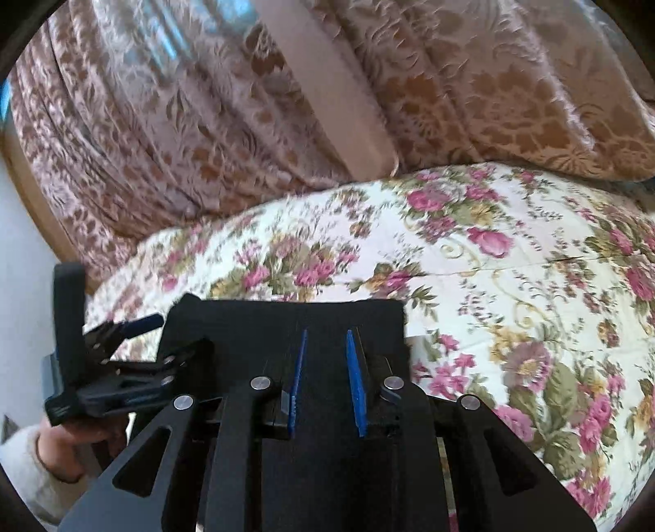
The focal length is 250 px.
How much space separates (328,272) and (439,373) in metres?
0.191

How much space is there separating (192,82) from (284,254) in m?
0.403

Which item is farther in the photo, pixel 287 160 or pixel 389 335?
pixel 287 160

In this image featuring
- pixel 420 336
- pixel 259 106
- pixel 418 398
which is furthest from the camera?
pixel 259 106

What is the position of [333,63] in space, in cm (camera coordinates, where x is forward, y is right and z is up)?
(28.9, 0.8, 32.3)

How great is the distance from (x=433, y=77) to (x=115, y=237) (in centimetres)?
104.3

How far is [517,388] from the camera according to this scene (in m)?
0.158

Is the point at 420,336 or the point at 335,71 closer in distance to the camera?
the point at 420,336

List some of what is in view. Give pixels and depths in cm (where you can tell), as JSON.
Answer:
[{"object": "white wall", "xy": [25, 254]}, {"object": "bedspread", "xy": [512, 287], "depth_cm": 22.6}, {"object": "pants", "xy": [287, 315]}, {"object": "brown patterned curtain", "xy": [184, 135], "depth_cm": 42.7}]

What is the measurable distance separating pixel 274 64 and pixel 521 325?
568mm

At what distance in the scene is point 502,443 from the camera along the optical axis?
0.153 feet

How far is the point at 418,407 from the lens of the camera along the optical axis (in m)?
0.065

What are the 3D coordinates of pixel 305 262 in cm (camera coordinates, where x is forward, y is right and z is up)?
(36.3, -3.3, 1.5)

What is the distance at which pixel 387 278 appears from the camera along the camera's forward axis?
0.296 meters

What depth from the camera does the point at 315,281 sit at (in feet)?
1.075

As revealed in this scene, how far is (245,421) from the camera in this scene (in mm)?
60

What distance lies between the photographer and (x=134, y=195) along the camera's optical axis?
1.797 feet

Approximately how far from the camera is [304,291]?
319mm
